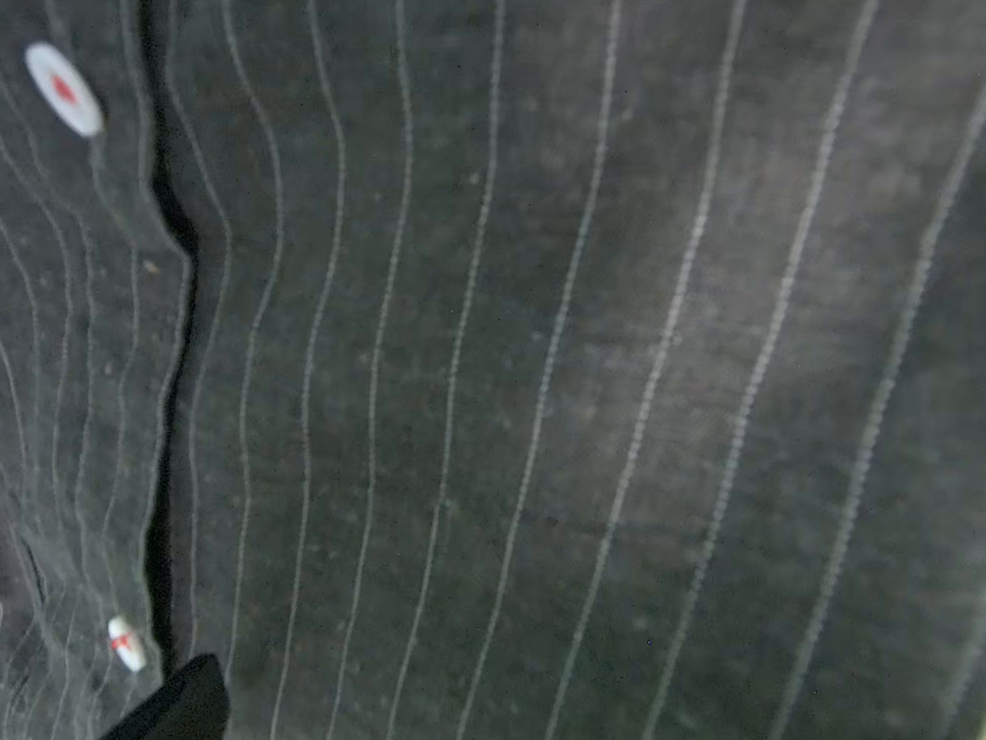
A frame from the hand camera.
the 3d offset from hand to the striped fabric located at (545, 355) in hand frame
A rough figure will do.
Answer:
1 cm right; 6 cm up; 0 cm back.
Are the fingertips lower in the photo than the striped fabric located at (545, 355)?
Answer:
Yes.
